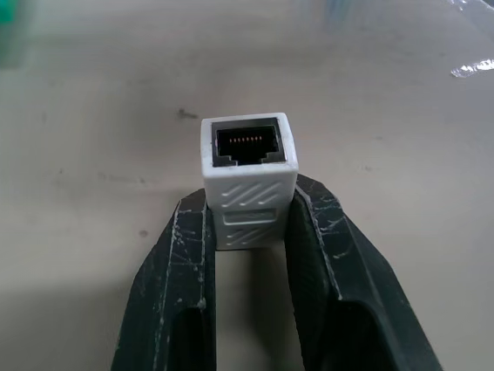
The white coupler is at a depth of 7.3 centimetres.
Lengthwise, the white coupler comes in at around 3.3 centimetres.
To fit around the white coupler, the fingers should spread 2.0 centimetres.
